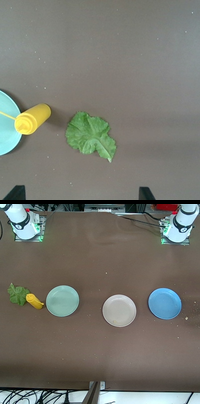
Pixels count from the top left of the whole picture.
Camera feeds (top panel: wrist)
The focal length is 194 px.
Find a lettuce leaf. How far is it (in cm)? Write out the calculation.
Position in the image: (90, 134)
Endpoints: (67, 126), (115, 144)
Apparent span = √((115 - 67)² + (144 - 126)²) = 51 px
True span ≈ 14.9 cm
Depth = focal length · true span / apparent span = 194 · 14.9 / 51 = 56.7 cm
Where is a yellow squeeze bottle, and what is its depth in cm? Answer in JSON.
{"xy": [33, 119], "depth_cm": 40.8}
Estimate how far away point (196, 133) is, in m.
0.55
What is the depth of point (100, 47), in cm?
50.1
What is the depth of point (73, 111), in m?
0.54
